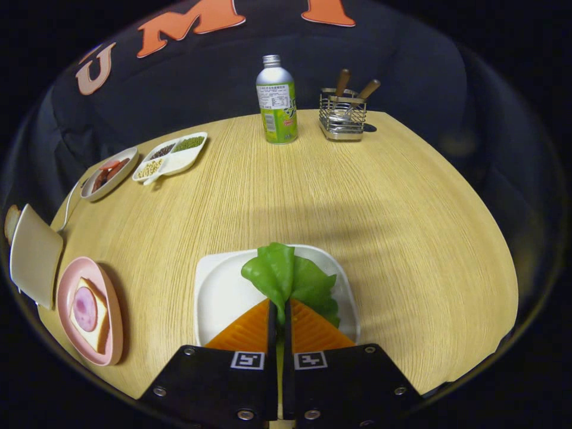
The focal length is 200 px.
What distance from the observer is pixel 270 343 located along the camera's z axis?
0.255 feet

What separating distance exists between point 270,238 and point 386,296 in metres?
0.142

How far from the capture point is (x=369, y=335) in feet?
0.439

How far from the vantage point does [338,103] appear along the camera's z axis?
0.280 metres

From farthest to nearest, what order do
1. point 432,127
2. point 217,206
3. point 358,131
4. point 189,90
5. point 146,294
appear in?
point 432,127 → point 189,90 → point 358,131 → point 217,206 → point 146,294

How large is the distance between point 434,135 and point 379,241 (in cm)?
74.2

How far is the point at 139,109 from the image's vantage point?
0.468 metres

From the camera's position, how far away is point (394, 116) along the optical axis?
0.534m

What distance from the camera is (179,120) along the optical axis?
0.548 metres

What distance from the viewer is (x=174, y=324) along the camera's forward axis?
0.489ft

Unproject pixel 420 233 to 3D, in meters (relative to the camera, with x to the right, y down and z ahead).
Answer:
(0.163, 0.025, 0.195)

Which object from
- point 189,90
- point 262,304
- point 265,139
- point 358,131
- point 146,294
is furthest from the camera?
point 189,90

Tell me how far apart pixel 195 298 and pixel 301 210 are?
0.540ft

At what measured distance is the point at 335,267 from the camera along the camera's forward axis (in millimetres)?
174

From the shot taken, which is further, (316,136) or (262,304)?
(316,136)

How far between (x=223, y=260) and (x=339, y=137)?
29.1cm

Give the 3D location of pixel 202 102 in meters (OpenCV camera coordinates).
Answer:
(-0.267, -0.425, 0.496)

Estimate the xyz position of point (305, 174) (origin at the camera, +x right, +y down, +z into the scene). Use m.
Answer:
(0.028, -0.065, 0.275)

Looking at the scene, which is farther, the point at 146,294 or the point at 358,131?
the point at 358,131

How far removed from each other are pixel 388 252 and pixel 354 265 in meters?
0.043

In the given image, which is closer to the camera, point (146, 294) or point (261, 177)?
point (146, 294)

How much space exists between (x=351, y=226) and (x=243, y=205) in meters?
0.137

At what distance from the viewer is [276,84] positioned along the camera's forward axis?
23.2 cm
